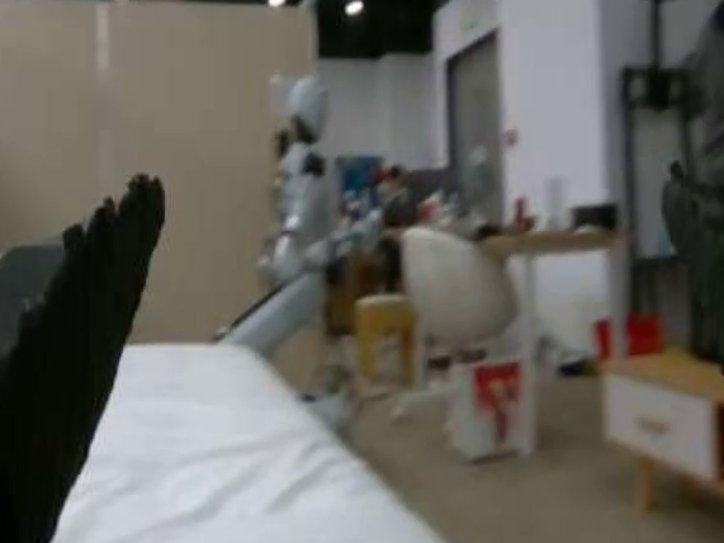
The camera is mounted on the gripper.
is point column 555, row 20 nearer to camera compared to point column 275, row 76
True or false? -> False
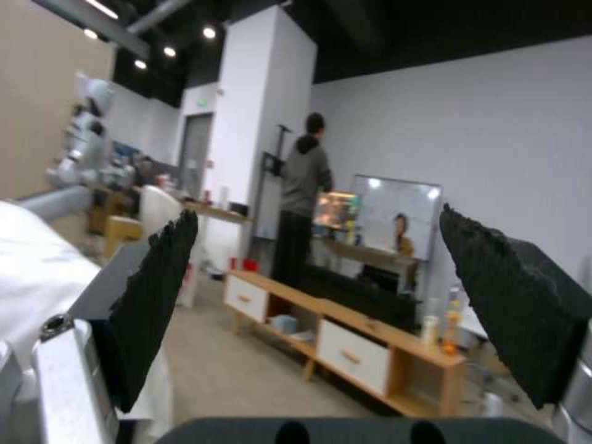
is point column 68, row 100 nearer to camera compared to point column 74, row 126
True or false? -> False
